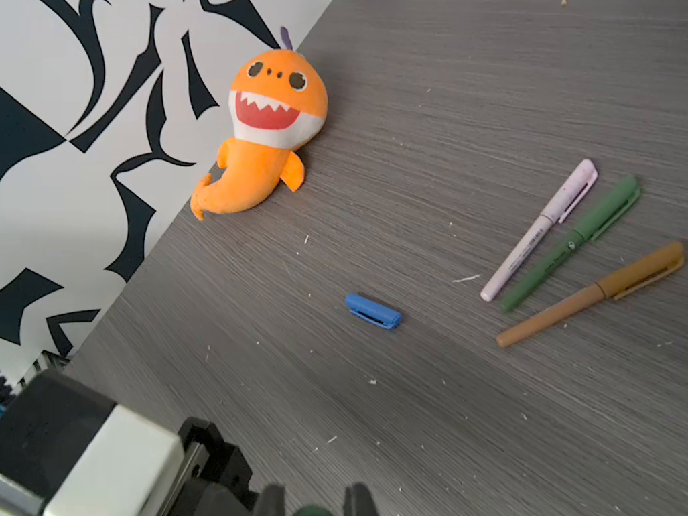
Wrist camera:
Operator: If a robot asked for the leftmost of the brown pen at x=666, y=260 and the blue pen cap at x=366, y=310 picked the brown pen at x=666, y=260, did it make a mistake?
Robot: yes
Operator: If the goal is to get the green pen at x=626, y=193 nearer the photo's vertical midline, should I tap its right or left side?
Robot: right
Operator: From the camera's angle, does the green pen at x=626, y=193 head right if it's pushed at the blue pen cap at x=366, y=310?
Robot: no
Operator: If the picture loses rows of pixels from its bottom, does the green pen at x=626, y=193 outlast the blue pen cap at x=366, y=310?
Robot: yes
Operator: Is nudging the brown pen at x=666, y=260 to the left in the camera frame the way to close the gap between it and the gripper?
Robot: yes
